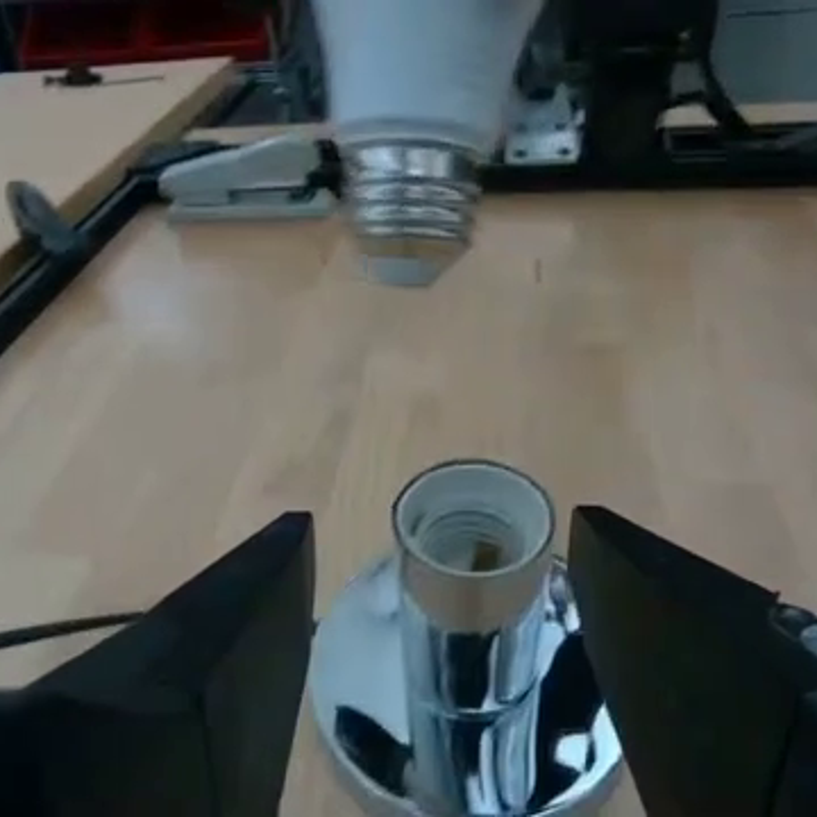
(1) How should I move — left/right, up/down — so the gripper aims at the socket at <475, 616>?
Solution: right 1.5 cm, down 5.1 cm
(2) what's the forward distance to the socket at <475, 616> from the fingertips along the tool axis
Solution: 5.4 cm
